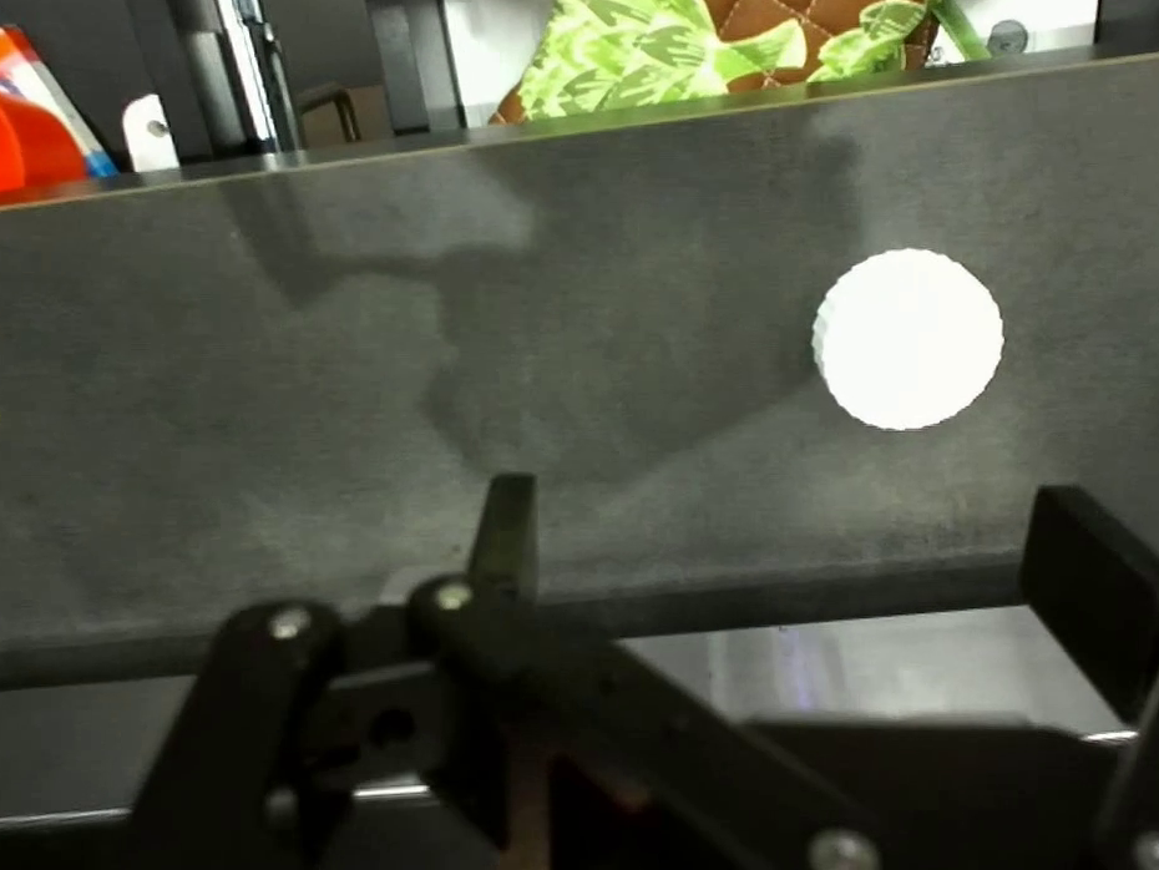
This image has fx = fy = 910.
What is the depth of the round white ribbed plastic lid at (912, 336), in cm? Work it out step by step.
Physical size ≈ 5.3 cm
Opposite edges: (825, 380), (991, 297)
Size in the image = √((991 - 825)² + (380 - 297)²) = 186 px
Depth = focal length · physical size / size in the image = 910 · 5.3 / 186 = 25.9 cm
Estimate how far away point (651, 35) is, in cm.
30.9
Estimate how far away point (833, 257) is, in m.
0.27
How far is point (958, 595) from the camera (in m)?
0.32
